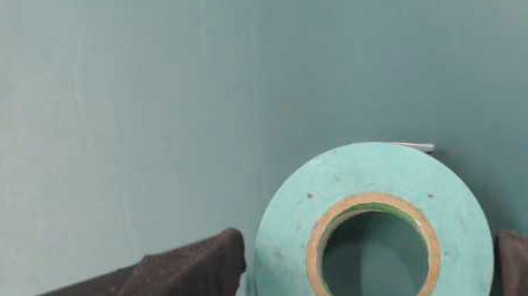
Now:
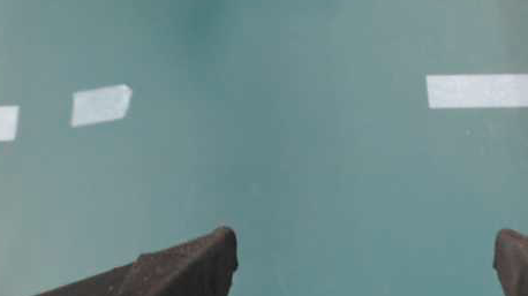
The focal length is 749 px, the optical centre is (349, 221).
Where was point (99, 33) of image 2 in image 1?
out of view
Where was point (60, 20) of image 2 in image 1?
out of view
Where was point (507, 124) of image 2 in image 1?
out of view
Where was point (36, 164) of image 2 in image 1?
out of view
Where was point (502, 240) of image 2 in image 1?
on the gripper
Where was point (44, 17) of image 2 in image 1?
out of view
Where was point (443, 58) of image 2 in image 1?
out of view
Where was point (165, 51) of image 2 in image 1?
out of view
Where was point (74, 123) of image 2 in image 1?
out of view
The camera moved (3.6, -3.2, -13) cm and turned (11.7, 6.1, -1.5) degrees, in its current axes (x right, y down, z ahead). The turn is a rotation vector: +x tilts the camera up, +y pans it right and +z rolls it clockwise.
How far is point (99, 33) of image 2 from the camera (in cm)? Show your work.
Same point in image 1: out of view, so can't triangulate
Depth ≈ 36.4 cm
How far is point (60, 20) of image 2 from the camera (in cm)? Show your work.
Same point in image 1: out of view, so can't triangulate
Depth ≈ 36.7 cm
